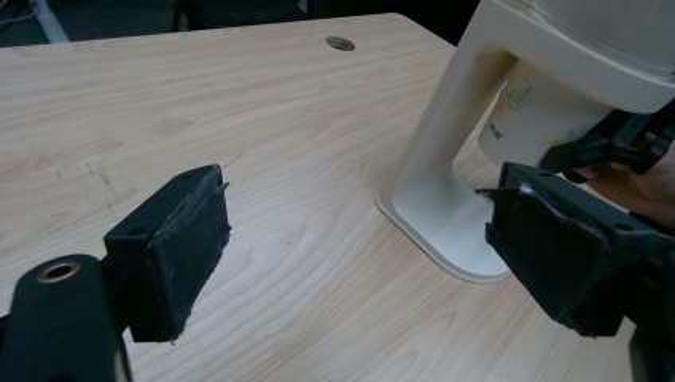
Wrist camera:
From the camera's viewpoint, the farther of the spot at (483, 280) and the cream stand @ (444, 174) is the cream stand @ (444, 174).
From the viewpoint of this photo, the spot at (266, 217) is 29 centimeters away.
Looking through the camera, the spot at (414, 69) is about 56 centimeters away.
